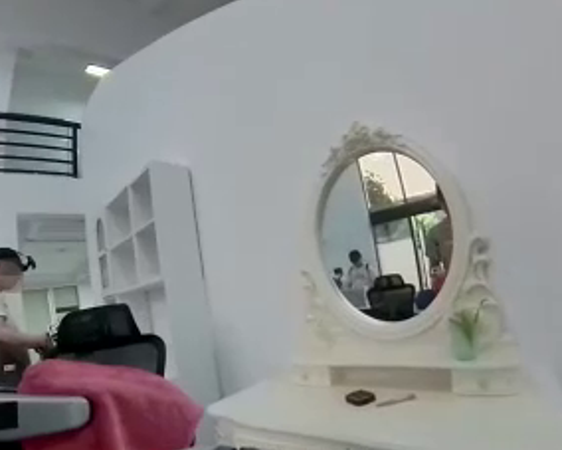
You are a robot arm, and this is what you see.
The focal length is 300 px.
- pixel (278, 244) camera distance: 1.3 m
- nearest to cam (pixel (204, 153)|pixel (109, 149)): pixel (204, 153)
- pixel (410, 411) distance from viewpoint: 0.6 m
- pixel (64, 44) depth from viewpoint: 3.5 m
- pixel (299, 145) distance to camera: 1.3 m
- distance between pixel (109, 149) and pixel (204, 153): 1.5 m
